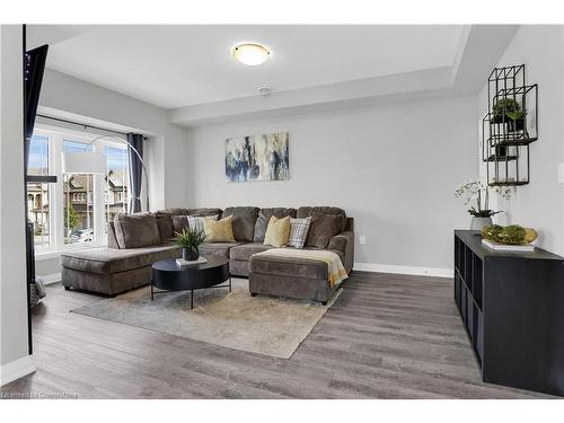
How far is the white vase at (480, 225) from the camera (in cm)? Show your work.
Opposite edges: (470, 223), (492, 223)
Actual span ≈ 20.2 cm
Apparent span = 492 − 470 = 22 px
Focal length ≈ 310 px
Depth = focal length × actual span ÷ apparent span = 310 × 20.2 ÷ 22 = 284.6 cm
